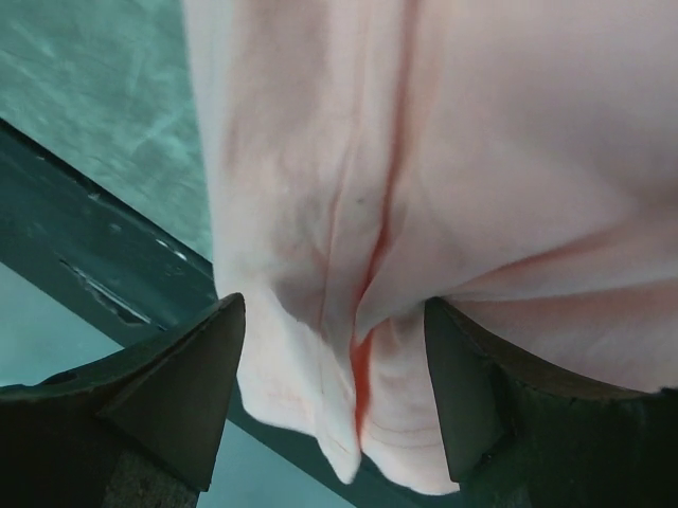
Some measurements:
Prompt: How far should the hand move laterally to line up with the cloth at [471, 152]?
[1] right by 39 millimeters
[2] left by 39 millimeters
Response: 1

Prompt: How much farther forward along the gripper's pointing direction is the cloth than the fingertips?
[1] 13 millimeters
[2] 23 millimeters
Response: 1

